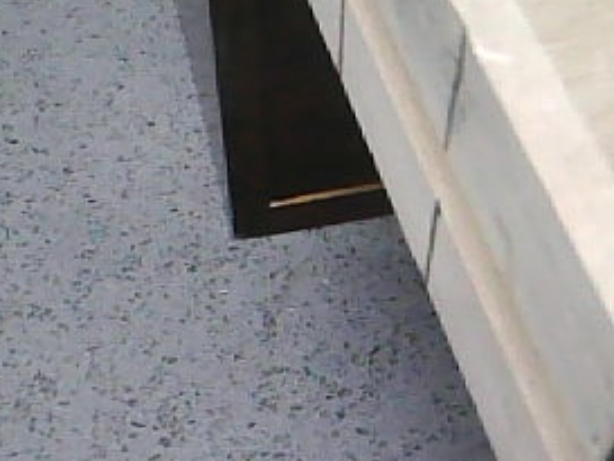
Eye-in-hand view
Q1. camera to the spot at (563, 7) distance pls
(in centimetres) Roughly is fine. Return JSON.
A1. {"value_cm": 24}

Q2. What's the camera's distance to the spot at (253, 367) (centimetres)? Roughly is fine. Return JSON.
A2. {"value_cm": 32}

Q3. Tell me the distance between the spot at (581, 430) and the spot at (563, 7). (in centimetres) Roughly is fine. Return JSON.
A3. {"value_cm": 12}

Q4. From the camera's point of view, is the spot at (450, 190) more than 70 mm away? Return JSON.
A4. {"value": true}

